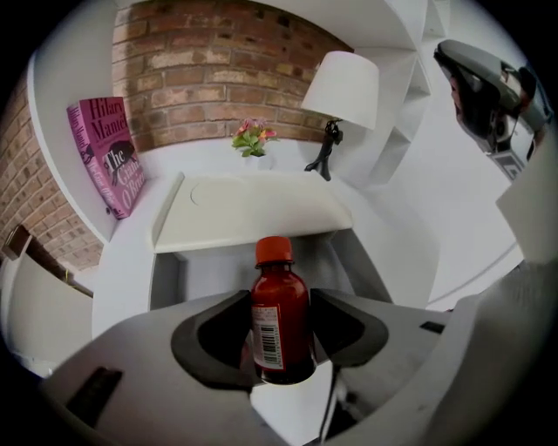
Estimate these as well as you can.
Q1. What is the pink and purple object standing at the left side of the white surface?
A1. A book

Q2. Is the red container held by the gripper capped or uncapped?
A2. Capped

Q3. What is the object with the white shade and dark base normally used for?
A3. It is used to light up a room or desk.

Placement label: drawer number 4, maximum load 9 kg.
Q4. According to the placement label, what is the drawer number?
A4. The drawer number is 4.

Q5. How far is the small bottle @ (281, 314) from where the picture was taken?
A5. The depth is 8 cm.

